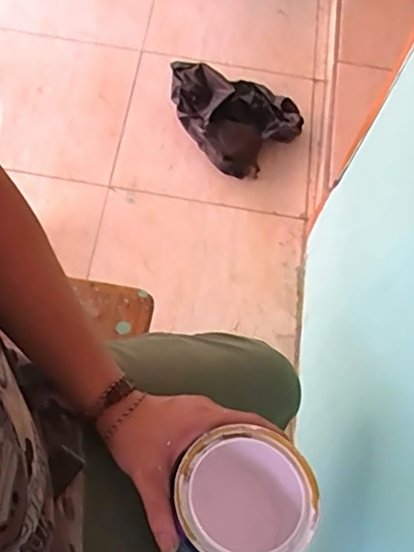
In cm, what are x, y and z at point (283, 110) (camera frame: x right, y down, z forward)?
(15.3, -33.6, 126.3)

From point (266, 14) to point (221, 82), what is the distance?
423mm

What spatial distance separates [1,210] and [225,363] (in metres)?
0.266

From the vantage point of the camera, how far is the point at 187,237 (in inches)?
43.66

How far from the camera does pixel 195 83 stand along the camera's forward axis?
3.917ft

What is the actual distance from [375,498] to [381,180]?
1.465 ft

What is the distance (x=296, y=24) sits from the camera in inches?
58.53

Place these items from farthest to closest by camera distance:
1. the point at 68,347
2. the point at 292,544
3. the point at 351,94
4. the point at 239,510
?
the point at 351,94 → the point at 239,510 → the point at 68,347 → the point at 292,544

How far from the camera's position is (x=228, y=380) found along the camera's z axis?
1.833 ft

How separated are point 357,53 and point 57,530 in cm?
128.5

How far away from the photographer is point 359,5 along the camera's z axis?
4.912ft

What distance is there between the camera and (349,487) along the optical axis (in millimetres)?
806

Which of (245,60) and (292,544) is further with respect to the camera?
(245,60)

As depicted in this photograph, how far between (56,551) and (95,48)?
4.023ft

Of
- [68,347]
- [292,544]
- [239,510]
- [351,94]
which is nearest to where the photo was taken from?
[292,544]

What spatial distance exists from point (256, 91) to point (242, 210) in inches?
11.35

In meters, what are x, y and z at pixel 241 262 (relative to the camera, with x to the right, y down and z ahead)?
(0.061, -0.018, 1.085)

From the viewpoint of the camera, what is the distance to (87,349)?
1.411 feet

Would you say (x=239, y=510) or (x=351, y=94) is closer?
(x=239, y=510)

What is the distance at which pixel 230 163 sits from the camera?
117.2 centimetres

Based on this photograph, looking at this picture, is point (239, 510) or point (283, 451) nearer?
point (283, 451)

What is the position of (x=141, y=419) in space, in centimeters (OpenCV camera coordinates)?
(-5.1, 11.2, 42.8)

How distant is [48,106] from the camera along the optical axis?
4.204ft
